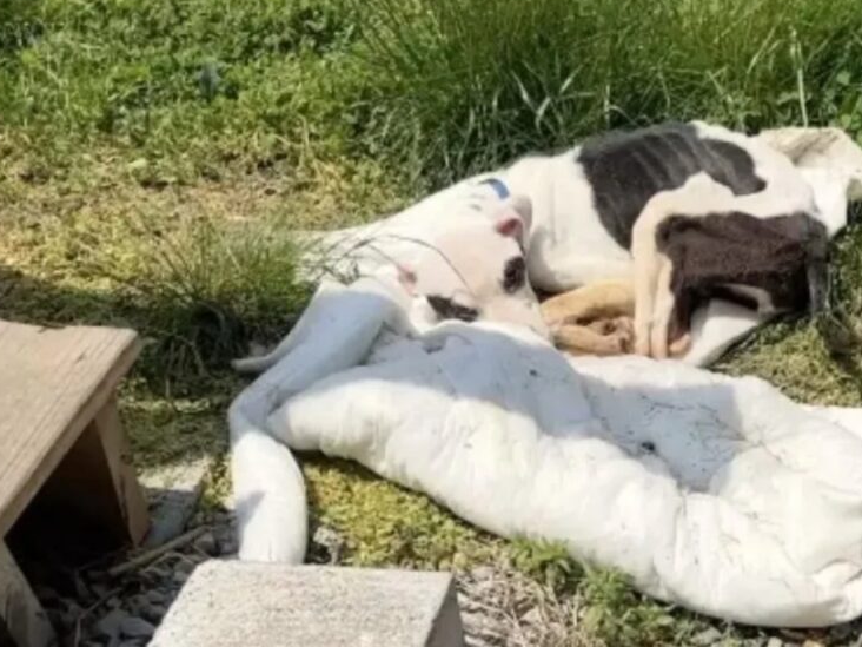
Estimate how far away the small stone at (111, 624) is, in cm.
355.9
